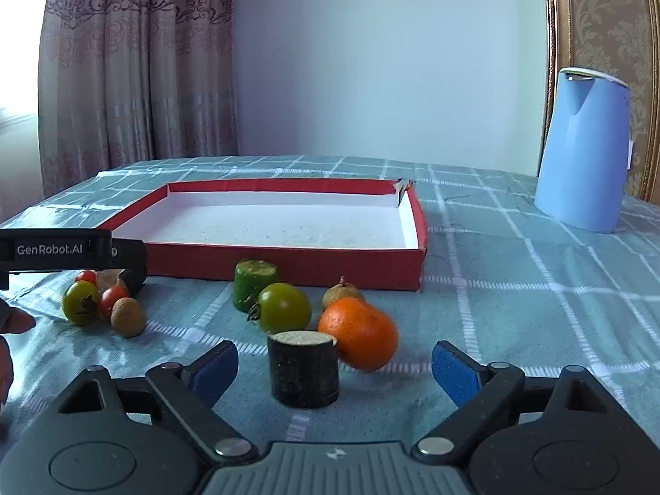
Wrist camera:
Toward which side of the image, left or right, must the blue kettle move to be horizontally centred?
left

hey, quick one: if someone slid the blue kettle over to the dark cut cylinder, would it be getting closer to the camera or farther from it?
closer

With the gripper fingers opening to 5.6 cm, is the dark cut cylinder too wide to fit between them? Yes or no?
no

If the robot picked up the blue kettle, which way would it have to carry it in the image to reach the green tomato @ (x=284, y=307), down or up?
down

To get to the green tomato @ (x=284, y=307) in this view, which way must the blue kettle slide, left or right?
left

